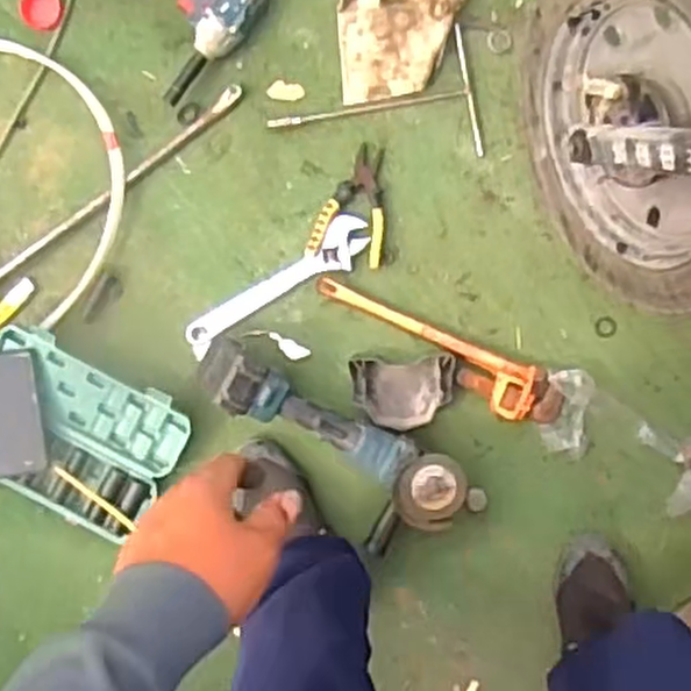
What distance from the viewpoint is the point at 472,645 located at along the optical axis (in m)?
1.332

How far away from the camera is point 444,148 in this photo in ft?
4.184

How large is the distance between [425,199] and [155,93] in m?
0.413

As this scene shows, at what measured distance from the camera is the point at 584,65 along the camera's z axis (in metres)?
1.143

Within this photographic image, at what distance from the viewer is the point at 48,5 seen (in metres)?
1.268

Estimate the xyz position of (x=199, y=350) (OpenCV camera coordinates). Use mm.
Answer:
(-204, 7, 1255)

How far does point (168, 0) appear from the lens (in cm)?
126.0

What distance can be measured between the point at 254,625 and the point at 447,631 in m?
0.618

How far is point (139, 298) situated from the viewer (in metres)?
1.277

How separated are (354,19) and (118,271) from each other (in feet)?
1.594

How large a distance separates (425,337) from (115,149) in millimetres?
506

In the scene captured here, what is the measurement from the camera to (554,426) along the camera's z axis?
1.293m

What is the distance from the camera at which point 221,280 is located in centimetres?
128.4

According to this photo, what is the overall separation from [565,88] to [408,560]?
0.681m

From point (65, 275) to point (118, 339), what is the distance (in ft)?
0.389

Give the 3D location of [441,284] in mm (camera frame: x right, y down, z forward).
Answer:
(136, -87, 1292)

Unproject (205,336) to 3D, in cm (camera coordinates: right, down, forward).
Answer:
(-19.6, -1.2, 125.9)

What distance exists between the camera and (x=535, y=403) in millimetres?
1288
